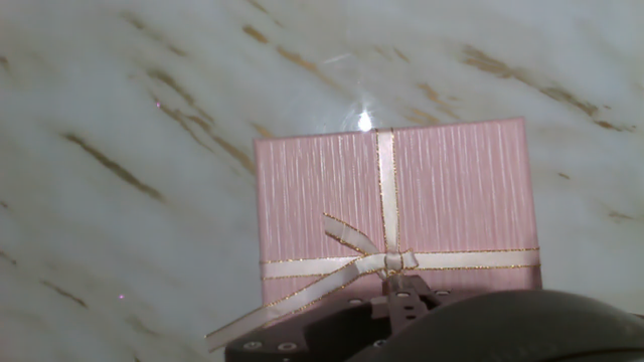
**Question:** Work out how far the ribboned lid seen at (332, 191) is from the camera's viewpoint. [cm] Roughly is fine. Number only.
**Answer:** 25

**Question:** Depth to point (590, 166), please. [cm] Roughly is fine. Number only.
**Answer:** 32

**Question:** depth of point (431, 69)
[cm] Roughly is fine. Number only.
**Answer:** 33

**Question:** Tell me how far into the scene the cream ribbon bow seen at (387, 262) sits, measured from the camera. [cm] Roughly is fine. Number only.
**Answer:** 24

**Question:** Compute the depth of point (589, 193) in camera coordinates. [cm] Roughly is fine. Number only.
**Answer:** 32

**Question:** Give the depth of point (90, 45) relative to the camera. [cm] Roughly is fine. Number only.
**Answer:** 34

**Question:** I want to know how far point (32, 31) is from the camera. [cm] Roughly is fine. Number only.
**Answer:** 34

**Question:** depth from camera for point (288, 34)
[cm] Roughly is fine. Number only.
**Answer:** 33

